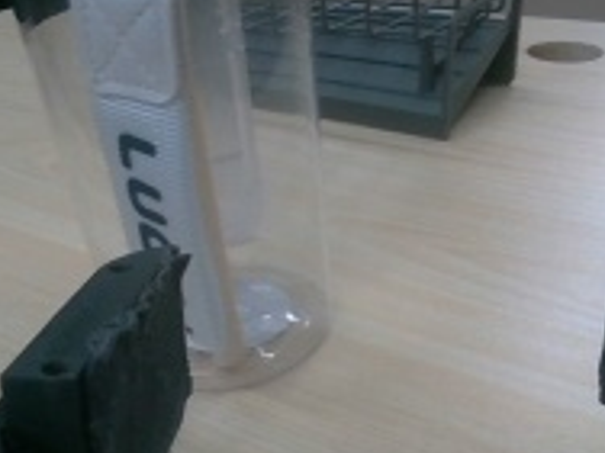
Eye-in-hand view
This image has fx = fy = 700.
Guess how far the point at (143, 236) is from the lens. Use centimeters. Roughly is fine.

It's about 17 centimeters away.

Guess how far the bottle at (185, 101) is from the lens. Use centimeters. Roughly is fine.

It's about 14 centimeters away.

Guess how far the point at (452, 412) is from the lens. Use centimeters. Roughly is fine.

It's about 20 centimeters away.

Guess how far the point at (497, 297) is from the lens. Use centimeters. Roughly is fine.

It's about 24 centimeters away.

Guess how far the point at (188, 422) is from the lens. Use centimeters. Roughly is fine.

It's about 20 centimeters away.

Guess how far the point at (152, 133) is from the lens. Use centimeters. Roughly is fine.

It's about 15 centimeters away.

